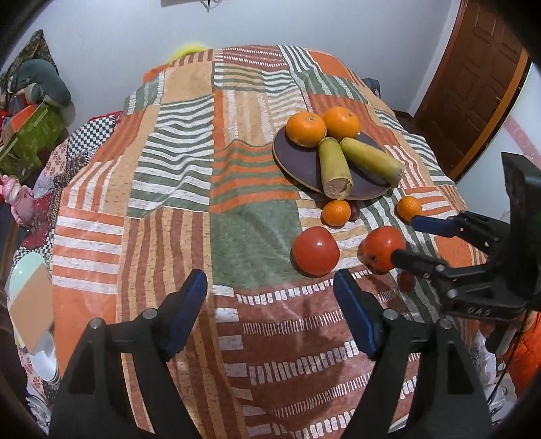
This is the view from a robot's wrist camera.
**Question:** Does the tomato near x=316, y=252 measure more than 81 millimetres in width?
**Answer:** no

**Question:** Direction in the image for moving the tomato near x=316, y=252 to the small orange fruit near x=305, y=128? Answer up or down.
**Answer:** up

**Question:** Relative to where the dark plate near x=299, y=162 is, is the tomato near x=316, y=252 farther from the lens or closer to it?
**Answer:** closer

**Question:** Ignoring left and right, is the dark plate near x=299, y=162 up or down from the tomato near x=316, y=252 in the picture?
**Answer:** up

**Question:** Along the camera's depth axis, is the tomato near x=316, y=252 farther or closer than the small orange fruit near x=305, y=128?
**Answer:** closer

